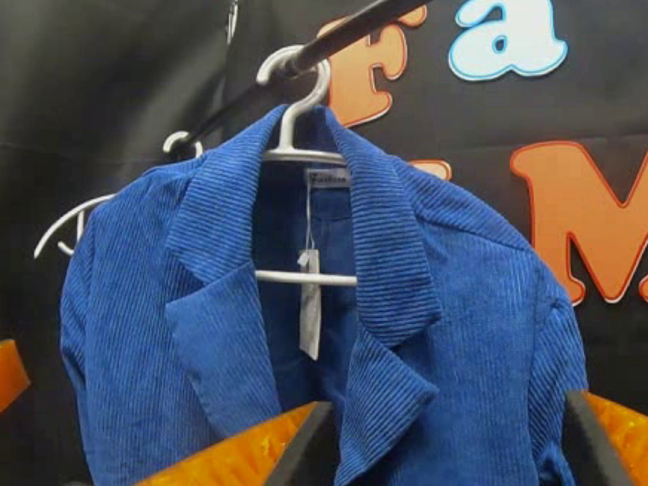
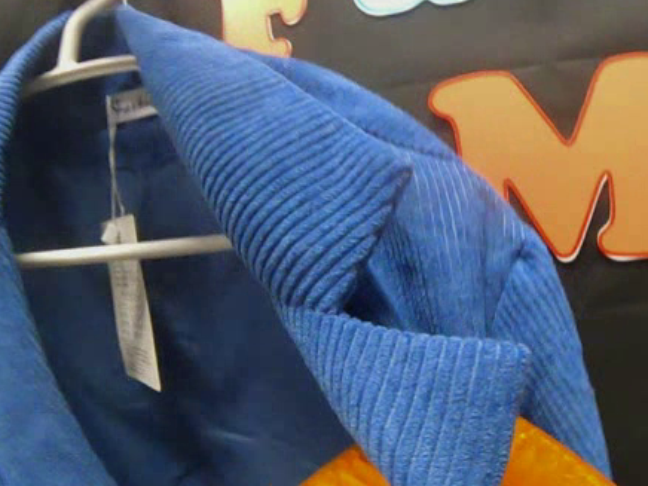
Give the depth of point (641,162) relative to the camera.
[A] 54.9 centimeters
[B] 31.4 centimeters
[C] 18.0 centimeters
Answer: A
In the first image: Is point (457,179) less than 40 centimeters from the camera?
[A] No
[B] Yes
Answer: A
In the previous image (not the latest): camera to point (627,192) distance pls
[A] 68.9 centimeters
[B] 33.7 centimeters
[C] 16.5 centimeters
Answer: A
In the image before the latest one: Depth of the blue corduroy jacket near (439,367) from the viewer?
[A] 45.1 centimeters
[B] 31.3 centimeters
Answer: B
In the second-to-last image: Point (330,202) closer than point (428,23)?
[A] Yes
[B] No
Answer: A
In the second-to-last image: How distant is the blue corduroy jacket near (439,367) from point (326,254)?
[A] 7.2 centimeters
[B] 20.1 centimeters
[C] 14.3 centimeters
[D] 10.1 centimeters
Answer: C
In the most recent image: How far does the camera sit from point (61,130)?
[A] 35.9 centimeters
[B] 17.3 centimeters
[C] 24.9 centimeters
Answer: C
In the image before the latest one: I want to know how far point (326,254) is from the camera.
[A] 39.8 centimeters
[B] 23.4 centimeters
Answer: A
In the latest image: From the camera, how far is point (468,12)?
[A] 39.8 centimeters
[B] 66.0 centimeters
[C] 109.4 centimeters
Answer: B
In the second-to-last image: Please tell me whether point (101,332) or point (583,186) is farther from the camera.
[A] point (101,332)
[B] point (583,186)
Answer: B
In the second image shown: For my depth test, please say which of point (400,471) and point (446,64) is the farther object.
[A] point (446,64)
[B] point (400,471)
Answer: A
